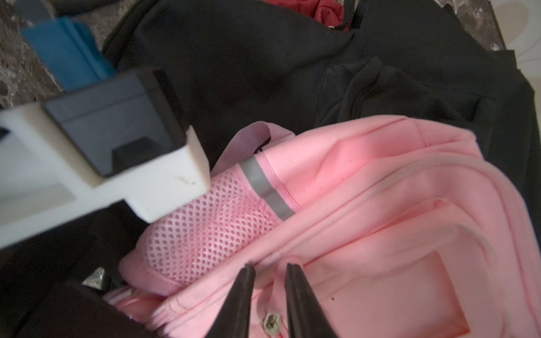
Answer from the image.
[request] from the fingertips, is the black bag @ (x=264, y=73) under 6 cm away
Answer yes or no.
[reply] no
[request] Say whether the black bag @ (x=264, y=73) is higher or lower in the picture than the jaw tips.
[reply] higher
